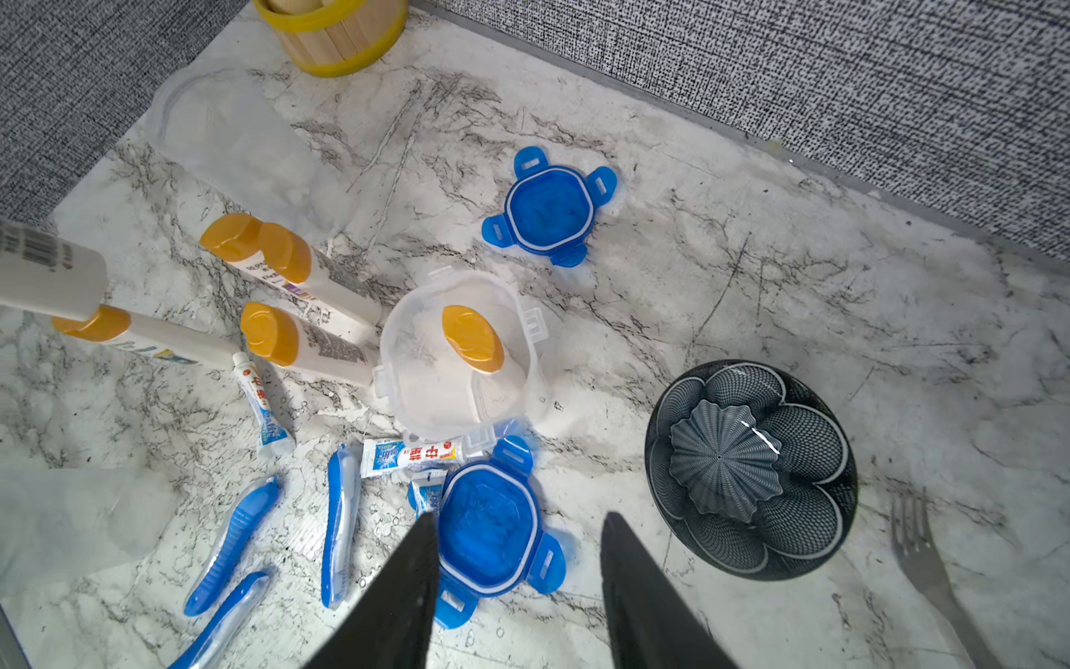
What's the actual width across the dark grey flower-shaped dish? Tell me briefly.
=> Best guess: 115 millimeters.
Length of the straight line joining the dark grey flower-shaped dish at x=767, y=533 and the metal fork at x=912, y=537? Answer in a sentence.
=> I get 107 millimeters.
